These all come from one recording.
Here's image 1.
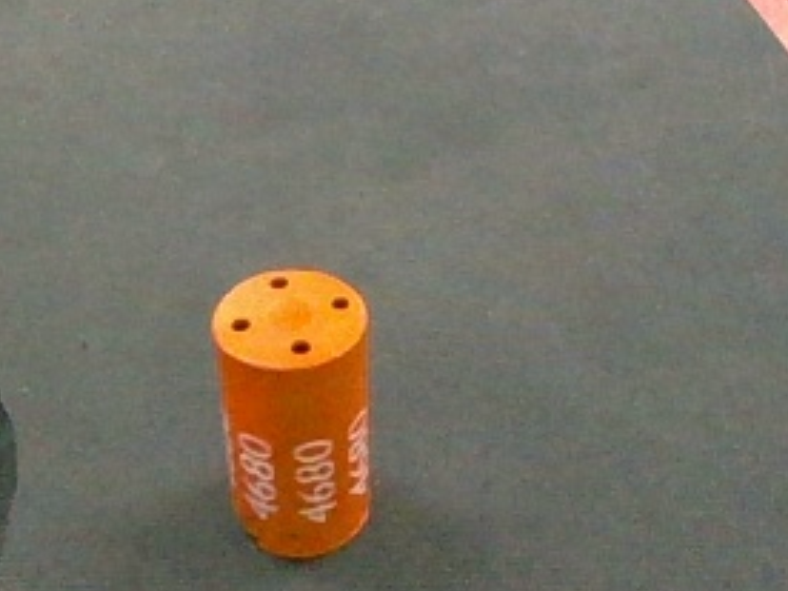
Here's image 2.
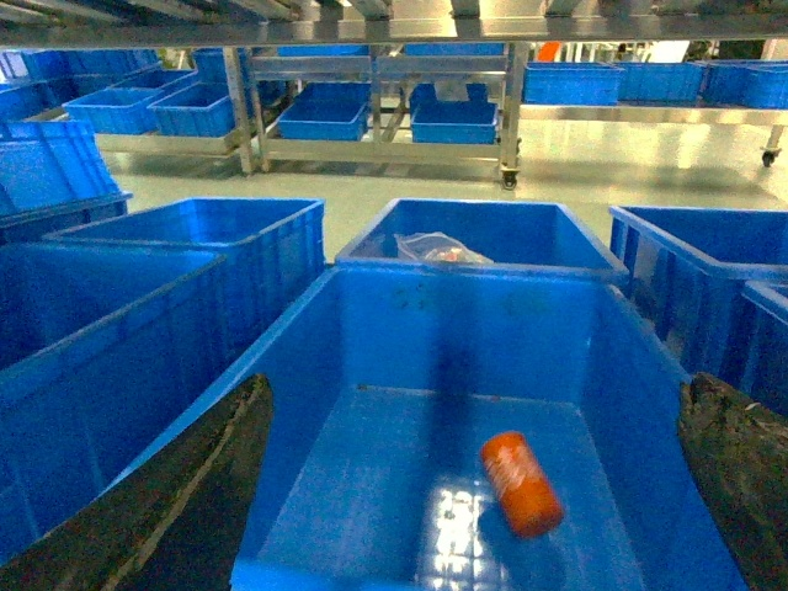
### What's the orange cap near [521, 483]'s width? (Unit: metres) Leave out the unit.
0.044

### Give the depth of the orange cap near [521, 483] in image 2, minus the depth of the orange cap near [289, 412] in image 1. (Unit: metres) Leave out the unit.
0.110

